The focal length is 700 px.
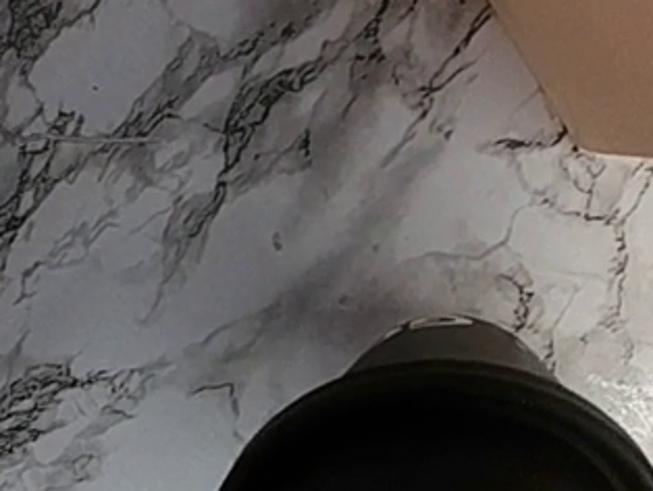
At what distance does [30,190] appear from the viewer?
0.777 ft

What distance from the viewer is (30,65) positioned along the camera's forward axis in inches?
9.11

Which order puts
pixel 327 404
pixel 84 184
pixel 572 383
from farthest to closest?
pixel 84 184 > pixel 572 383 > pixel 327 404

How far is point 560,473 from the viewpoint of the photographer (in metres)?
0.103

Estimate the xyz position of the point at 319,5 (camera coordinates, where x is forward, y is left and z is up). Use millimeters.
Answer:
(212, 3, 75)

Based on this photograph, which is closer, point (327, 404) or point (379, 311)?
point (327, 404)

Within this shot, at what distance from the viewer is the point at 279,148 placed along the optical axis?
8.63 inches

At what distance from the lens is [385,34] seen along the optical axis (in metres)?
0.209

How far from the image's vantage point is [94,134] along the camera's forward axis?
0.754ft

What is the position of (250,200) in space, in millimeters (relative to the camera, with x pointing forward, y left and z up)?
(223, 24, 14)

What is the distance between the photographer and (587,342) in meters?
0.209

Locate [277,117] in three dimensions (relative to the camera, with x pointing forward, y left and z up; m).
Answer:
(0.218, 0.016, 0.040)

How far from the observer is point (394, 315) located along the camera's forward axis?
0.219 metres

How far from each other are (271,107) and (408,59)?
45mm

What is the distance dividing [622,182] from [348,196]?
0.280 ft

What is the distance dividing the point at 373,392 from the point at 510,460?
0.082ft

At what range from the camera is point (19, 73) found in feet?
0.762

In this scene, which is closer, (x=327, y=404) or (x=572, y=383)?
(x=327, y=404)

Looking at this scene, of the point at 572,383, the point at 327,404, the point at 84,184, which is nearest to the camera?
the point at 327,404

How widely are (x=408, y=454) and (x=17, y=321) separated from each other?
0.617 feet

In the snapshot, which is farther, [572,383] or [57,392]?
[57,392]

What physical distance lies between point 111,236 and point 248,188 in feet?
0.171

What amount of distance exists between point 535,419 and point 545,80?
0.117 metres
